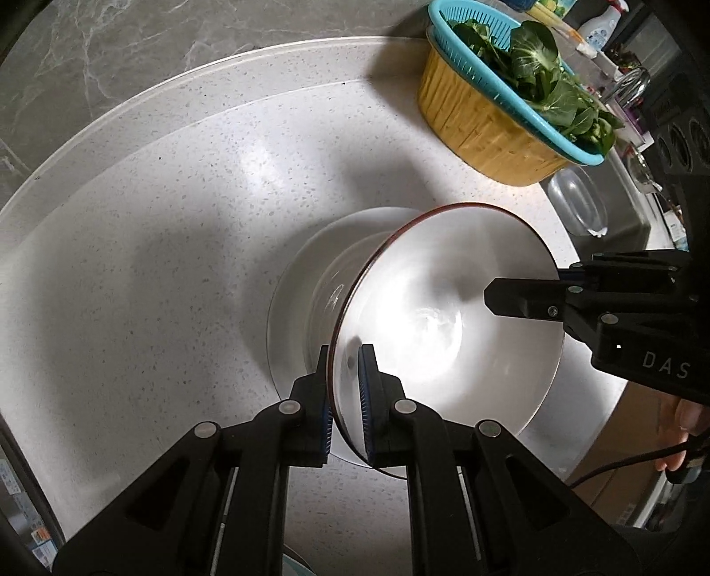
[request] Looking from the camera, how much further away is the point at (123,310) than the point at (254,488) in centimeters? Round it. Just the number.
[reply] 11
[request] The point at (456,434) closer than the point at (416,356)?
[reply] yes
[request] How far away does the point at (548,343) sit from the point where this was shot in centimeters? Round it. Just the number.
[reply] 14
